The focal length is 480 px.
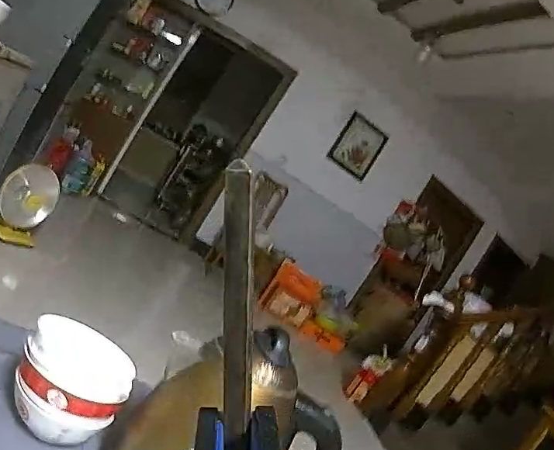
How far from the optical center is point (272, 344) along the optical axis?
438mm

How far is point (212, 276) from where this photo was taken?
420.3 centimetres

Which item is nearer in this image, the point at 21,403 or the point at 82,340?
the point at 21,403

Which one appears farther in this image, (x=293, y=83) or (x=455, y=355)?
(x=293, y=83)

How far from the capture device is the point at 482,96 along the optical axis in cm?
421.7

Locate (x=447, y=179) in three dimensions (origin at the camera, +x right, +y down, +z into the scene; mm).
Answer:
(1956, -562, 5243)

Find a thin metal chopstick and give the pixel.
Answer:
[239, 309]

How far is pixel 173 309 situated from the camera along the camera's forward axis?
9.560 feet

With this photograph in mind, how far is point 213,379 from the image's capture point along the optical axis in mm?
409

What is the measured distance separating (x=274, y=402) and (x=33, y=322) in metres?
1.710

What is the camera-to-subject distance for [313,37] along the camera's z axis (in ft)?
14.975

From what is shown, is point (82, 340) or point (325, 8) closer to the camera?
point (82, 340)

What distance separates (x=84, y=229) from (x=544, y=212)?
5.433 meters

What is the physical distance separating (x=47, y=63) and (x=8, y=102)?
0.422 meters

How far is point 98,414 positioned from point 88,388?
1.21 inches

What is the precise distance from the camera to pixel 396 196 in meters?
5.158

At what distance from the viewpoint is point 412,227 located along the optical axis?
5275 mm

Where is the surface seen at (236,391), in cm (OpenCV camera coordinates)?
(-1.0, 4.2, 11.4)
